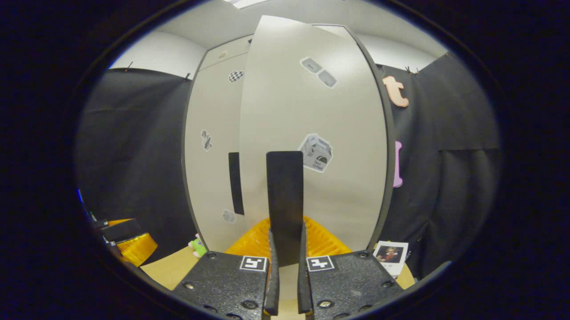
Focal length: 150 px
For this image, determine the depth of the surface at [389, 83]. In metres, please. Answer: Somewhere near 0.619 m.
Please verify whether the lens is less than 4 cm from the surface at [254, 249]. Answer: no
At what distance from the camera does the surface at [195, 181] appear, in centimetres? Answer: Maybe 33.8 cm.
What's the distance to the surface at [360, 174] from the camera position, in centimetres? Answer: About 20.5 cm.
